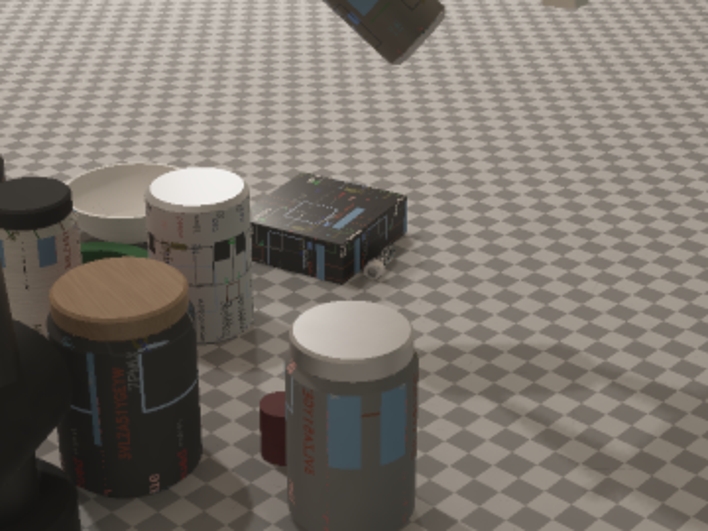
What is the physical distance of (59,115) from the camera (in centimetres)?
139.0

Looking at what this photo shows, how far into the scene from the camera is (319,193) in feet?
3.702

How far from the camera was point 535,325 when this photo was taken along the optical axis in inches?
39.55

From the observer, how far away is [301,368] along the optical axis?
741 mm

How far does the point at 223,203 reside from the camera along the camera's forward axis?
36.72 inches

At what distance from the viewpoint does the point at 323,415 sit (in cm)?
73.9

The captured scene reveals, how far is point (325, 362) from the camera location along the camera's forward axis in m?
0.727

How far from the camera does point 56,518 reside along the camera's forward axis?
74.2 cm

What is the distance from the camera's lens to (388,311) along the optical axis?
2.531 ft
